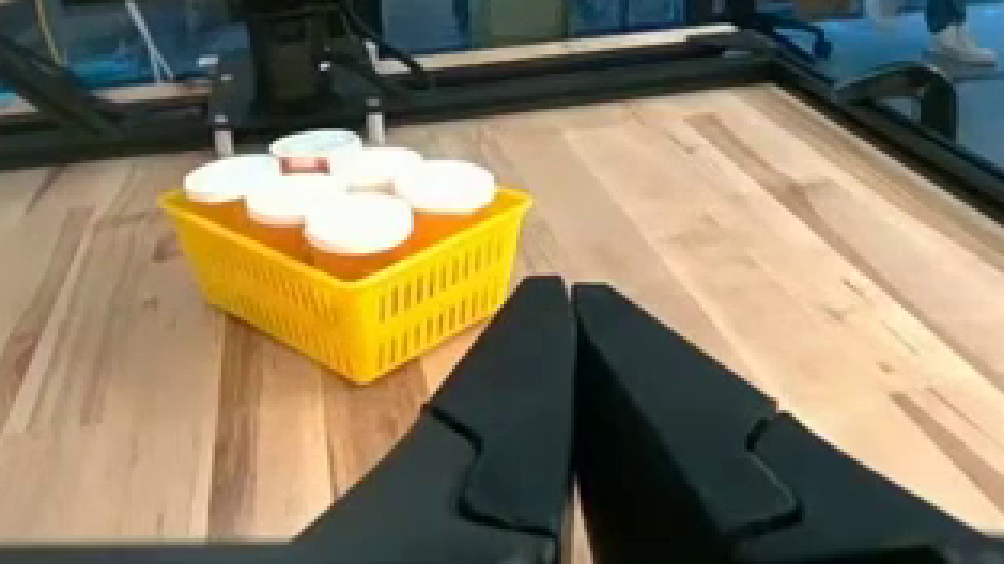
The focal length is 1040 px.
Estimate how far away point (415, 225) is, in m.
0.45
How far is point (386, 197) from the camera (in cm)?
45.5
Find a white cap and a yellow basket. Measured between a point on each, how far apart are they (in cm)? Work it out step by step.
White cap: at (360, 222), depth ~ 43.1 cm
Yellow basket: at (360, 325), depth ~ 41.5 cm
Gap in the image plane ~ 4.0 cm
Depth gap = 43.1 - 41.5 = 1.6 cm
Total distance = sqrt(gap in the image plane**2 + depth gap**2) = sqrt(4.0**2 + 1.6**2) = 4.3 cm
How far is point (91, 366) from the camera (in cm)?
46.6
